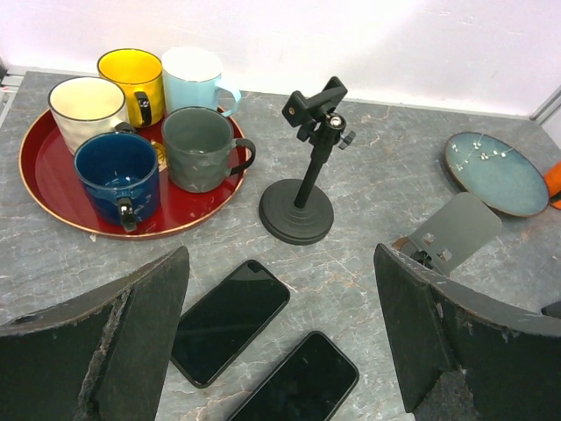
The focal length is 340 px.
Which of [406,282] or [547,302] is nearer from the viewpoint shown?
[406,282]

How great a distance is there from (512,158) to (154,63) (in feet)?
2.272

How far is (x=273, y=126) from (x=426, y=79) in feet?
1.232

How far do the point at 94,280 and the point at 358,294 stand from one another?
0.327 metres

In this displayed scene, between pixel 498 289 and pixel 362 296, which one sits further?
pixel 498 289

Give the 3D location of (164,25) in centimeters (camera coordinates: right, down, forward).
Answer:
(-20.5, -31.5, 57.5)

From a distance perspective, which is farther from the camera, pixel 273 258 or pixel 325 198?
pixel 325 198

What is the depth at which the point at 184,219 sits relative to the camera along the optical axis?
0.460 metres

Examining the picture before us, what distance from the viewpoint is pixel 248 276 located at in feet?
1.405

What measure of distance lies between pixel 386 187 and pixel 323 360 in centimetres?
32.0

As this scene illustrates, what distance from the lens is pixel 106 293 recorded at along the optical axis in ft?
0.305

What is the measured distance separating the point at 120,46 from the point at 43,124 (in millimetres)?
203

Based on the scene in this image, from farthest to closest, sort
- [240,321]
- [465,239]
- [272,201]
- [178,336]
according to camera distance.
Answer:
[272,201] → [465,239] → [240,321] → [178,336]

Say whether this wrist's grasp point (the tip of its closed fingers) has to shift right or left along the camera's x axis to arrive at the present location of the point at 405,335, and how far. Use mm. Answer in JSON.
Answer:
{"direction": "right", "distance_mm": 41}

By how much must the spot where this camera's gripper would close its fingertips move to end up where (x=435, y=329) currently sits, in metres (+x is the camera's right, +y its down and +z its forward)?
(0.041, 0.012, -0.060)

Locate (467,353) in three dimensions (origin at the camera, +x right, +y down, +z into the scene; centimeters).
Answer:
(3.9, 3.1, 7.4)

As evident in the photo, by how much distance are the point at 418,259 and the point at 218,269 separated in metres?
0.273

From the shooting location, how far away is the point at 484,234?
41.6cm

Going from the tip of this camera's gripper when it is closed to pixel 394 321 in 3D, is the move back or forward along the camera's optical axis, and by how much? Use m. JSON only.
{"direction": "back", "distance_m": 0.028}

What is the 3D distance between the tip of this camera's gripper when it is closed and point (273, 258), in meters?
0.316

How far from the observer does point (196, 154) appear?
1.378 feet

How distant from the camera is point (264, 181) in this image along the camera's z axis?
1.762 feet

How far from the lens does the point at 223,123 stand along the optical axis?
0.467 metres

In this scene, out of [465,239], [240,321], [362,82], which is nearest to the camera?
[240,321]

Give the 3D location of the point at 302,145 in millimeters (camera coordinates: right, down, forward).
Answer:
(31, -118, 605)

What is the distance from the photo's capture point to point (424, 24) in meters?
0.641

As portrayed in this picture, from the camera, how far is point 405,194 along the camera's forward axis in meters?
0.589
